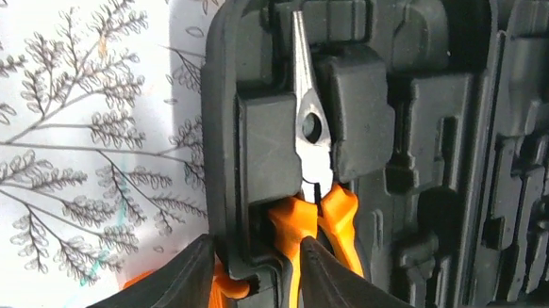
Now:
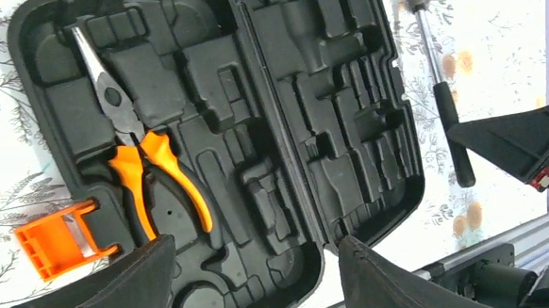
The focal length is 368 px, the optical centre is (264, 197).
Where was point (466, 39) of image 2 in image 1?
out of view
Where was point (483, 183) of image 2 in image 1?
out of view
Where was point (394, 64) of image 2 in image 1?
out of view
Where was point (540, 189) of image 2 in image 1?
out of view
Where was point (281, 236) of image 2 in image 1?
out of view
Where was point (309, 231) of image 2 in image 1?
out of view
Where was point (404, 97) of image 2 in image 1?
out of view
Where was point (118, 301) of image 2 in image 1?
on the gripper
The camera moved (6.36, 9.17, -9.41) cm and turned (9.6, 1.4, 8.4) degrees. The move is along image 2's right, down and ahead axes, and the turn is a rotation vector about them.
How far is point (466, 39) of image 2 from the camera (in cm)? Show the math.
In image 1: out of view, so can't triangulate
Depth ≈ 46.6 cm
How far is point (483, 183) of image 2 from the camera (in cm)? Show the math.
In image 1: out of view, so can't triangulate
Depth ≈ 50.6 cm
